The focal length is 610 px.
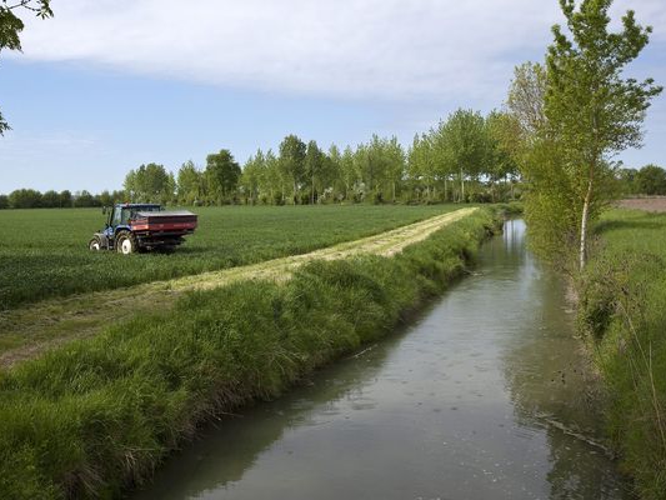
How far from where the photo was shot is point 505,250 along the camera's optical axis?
35190mm

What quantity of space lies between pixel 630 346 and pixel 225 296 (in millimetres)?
7235

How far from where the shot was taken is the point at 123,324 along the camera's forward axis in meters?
10.0

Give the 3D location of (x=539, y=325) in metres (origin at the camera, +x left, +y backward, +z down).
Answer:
(-5.14, -15.04, 1.89)

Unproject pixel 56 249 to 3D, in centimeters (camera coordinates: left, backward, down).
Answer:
(1251, -2791, -3)

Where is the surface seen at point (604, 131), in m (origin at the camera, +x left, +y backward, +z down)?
(-7.86, -17.44, -3.42)

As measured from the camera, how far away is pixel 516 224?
199 feet

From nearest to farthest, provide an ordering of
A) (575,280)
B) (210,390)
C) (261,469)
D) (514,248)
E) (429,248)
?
1. (261,469)
2. (210,390)
3. (575,280)
4. (429,248)
5. (514,248)

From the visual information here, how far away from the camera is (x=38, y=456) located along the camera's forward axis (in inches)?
227

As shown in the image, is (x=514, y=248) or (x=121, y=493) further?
(x=514, y=248)

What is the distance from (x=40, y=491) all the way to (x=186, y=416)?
2.98m

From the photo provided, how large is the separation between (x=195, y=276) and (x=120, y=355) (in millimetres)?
10977

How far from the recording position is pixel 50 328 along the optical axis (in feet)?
38.7

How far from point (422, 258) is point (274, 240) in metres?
11.9

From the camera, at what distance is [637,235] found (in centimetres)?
2057

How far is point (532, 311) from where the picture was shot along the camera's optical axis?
16831mm

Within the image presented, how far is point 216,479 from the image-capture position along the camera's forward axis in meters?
7.39

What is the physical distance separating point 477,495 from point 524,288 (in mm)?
15567

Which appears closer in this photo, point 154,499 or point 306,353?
point 154,499

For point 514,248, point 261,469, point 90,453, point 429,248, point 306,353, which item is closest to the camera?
point 90,453

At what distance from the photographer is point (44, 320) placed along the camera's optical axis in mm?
12491

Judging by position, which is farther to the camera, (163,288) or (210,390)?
(163,288)

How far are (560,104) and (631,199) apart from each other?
5593 cm
